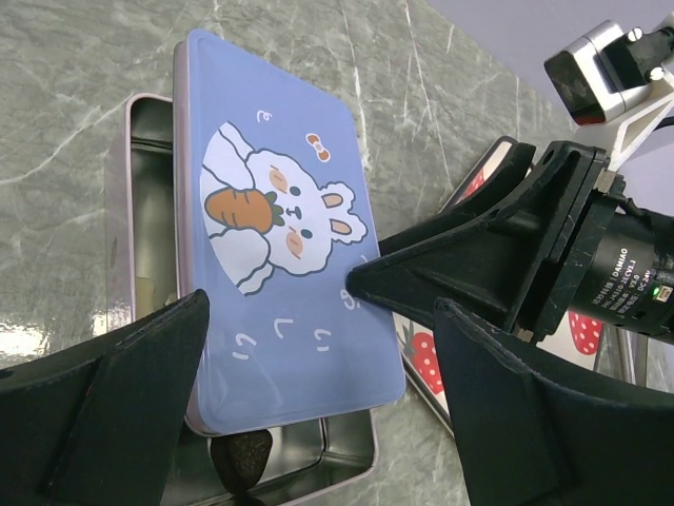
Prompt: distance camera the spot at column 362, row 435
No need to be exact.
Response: 22 centimetres

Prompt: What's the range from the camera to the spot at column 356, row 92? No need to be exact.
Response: 36 centimetres

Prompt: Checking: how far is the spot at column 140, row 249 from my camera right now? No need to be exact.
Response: 21 centimetres

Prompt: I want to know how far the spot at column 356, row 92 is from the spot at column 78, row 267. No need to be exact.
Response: 26 centimetres

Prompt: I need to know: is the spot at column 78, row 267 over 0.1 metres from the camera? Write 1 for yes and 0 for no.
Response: 1

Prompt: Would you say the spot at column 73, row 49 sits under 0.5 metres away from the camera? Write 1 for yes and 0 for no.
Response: 1

